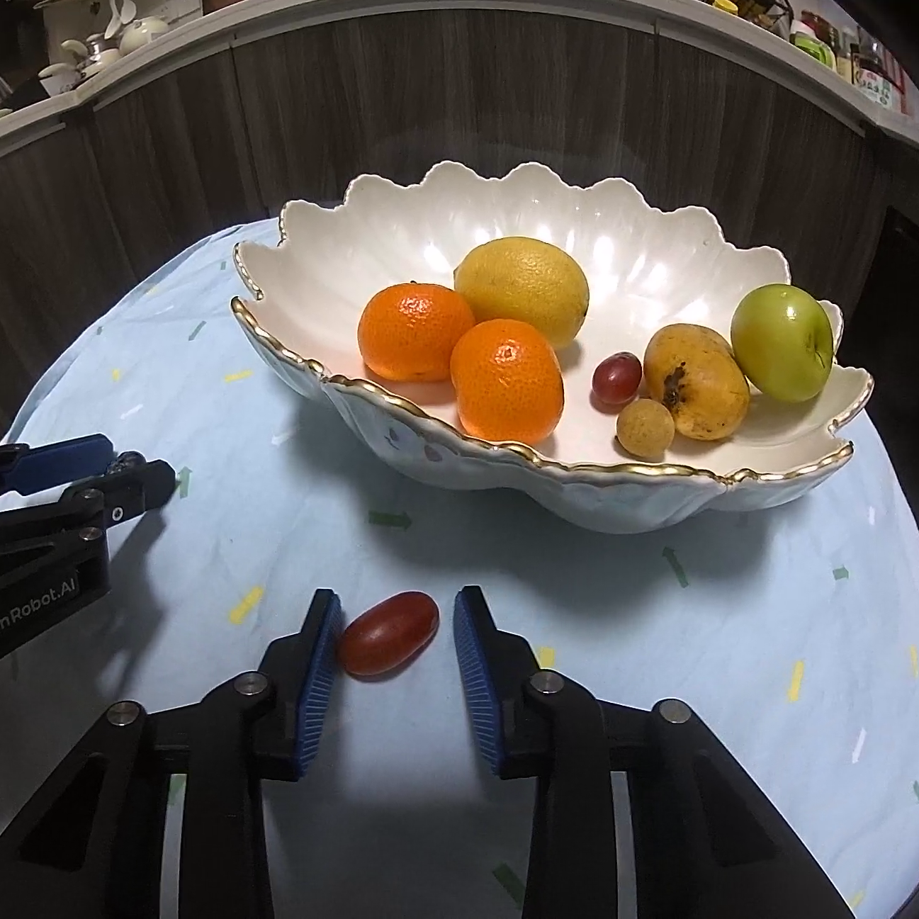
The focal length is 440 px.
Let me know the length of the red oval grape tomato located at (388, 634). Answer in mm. 31 mm
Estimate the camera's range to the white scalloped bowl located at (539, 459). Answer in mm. 86 mm
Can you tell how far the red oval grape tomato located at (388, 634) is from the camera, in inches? 4.3 in
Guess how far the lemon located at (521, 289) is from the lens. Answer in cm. 15.2 cm
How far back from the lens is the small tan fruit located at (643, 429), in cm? 13.5 cm
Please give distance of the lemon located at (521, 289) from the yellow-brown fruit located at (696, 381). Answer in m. 0.075 m
